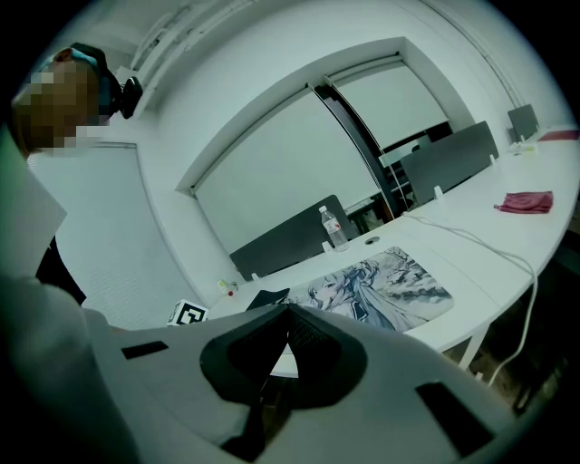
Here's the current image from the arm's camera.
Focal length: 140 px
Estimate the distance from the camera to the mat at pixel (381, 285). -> 11.7 in
